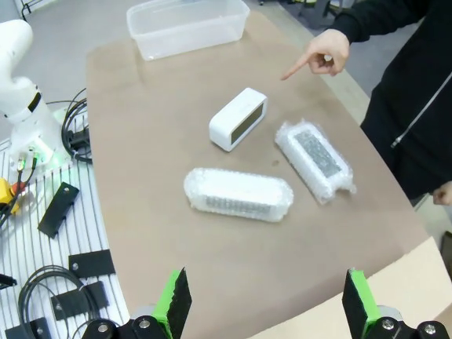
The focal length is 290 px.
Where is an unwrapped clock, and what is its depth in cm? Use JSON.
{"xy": [238, 118], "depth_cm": 52.7}
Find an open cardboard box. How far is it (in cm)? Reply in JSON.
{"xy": [416, 289], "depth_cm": 36.0}
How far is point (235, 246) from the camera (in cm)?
49.0
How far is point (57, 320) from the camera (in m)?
0.50
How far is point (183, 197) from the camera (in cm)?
52.3
